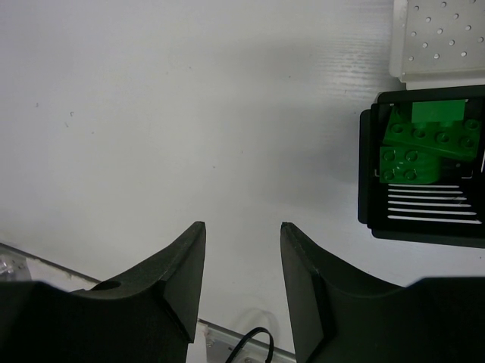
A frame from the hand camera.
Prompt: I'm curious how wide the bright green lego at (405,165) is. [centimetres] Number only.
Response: 2.9

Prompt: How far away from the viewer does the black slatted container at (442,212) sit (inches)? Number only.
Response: 7.5

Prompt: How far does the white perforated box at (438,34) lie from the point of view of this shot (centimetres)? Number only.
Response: 21.8

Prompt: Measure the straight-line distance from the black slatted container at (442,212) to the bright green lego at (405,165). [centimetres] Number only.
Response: 5.8

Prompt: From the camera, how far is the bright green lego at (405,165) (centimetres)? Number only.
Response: 23.8

